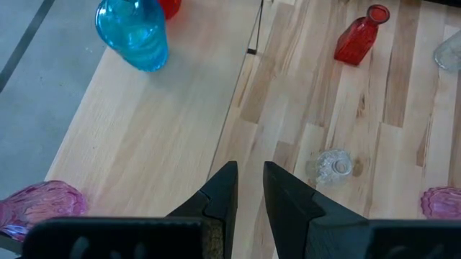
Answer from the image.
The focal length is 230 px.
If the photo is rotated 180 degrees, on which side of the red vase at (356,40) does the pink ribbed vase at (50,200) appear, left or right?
right
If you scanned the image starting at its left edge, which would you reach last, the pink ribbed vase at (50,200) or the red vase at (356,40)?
the red vase
